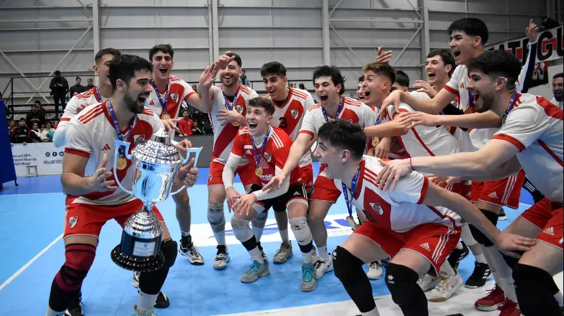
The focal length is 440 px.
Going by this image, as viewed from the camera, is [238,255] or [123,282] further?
[238,255]

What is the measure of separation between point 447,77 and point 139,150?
3.88 meters

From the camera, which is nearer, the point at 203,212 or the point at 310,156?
the point at 310,156

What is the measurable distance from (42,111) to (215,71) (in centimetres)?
1490

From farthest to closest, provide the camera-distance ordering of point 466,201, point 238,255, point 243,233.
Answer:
point 238,255 > point 243,233 > point 466,201

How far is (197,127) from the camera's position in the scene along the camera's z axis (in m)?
17.0

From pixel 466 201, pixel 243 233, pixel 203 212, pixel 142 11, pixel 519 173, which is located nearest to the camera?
pixel 466 201

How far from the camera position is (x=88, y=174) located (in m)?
3.66

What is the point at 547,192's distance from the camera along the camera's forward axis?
2.53m

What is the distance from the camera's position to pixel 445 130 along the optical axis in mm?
4355

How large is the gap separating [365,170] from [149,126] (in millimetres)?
1915

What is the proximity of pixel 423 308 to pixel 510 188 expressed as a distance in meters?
1.65

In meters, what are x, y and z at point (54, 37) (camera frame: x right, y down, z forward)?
(-10.50, -5.57, 20.11)

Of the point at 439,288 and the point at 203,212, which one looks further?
the point at 203,212

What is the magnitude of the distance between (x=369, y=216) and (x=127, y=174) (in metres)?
2.07

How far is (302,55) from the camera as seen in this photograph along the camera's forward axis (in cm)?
2166

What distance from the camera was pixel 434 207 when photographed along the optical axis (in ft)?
10.6

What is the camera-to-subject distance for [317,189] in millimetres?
4875

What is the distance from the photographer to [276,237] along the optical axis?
6.38 m

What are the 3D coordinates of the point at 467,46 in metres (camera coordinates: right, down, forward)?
(1.82, -1.09, 4.28)

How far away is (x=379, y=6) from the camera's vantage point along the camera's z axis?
74.8 ft

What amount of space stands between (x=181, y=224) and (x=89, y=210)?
6.63ft

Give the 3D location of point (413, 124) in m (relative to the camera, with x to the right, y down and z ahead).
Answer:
(0.90, -0.23, 2.98)
